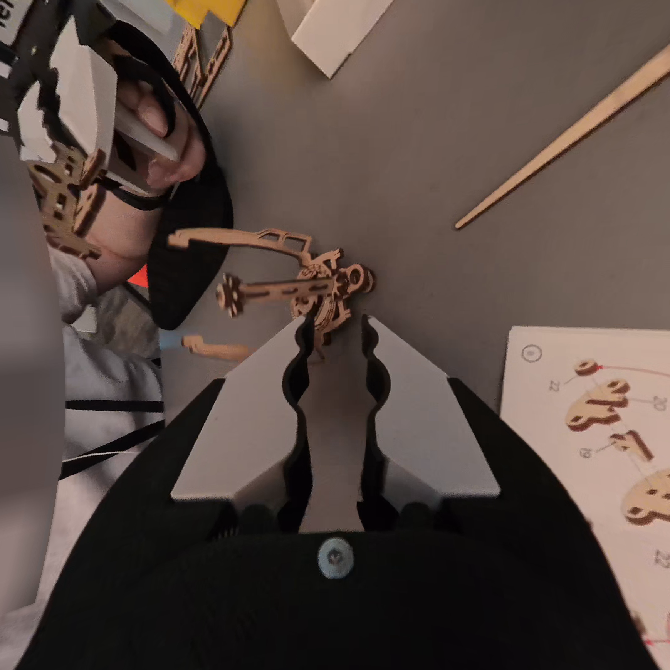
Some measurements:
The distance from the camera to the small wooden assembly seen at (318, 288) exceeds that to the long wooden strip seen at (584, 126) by 2.1 in.
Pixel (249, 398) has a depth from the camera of 3.4 in.
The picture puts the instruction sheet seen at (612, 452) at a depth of 3.7 in.
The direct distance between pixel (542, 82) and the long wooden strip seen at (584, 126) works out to 1.2 in.
